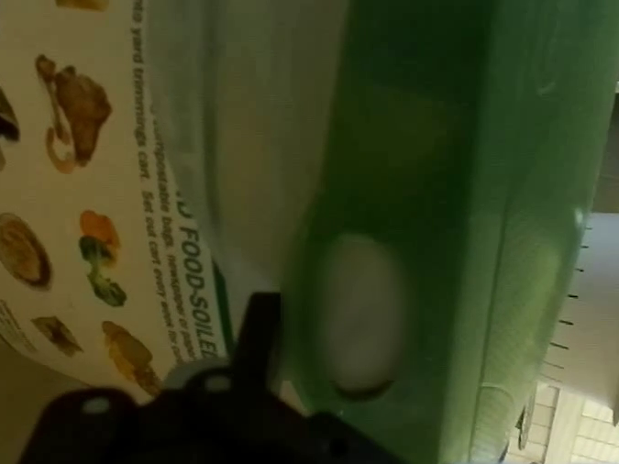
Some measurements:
The spot at pixel (x=388, y=388) is how far from the camera? Roughly is fine. -> Close to 15 centimeters.
Of the spot at pixel (x=160, y=96) and the spot at pixel (x=407, y=314), which one is farther from the camera? -> The farther one is the spot at pixel (x=160, y=96).
How far back from the lens is the spot at pixel (x=491, y=246)? Roughly is fine. -> Somewhere near 14 centimeters.
Does the gap between the lens and the spot at pixel (x=465, y=304) exceed 6.5 centimeters? -> yep
Tell me the distance between the camera and the spot at pixel (x=337, y=157). Roughly is fine. -> Somewhere near 13 centimeters.
